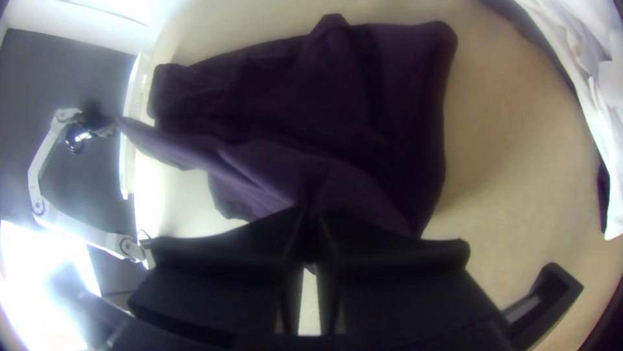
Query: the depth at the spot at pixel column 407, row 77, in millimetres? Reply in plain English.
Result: The estimated depth of the spot at pixel column 407, row 77 from the camera is 135 millimetres.
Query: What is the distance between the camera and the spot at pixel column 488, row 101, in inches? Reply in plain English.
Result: The spot at pixel column 488, row 101 is at a depth of 5.3 inches.
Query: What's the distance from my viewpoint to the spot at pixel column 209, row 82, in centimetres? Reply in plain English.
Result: Along the camera's viewing axis, the spot at pixel column 209, row 82 is 27.4 centimetres out.
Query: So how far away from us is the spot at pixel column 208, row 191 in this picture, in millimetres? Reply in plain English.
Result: The range from the camera to the spot at pixel column 208, row 191 is 321 millimetres.
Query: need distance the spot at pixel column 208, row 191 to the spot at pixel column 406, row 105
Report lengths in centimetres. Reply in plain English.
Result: From the spot at pixel column 208, row 191 to the spot at pixel column 406, row 105 it is 29.9 centimetres.
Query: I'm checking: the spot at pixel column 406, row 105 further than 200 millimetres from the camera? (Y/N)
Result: N.
